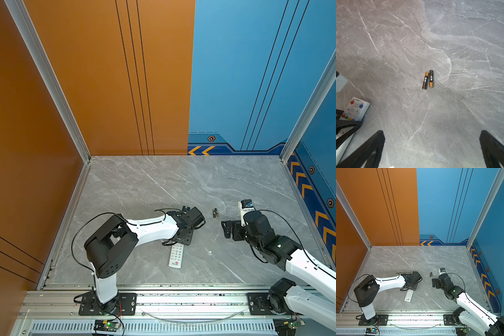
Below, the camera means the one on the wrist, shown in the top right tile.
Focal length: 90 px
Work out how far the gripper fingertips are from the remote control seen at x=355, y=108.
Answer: Roughly 9.3 inches.
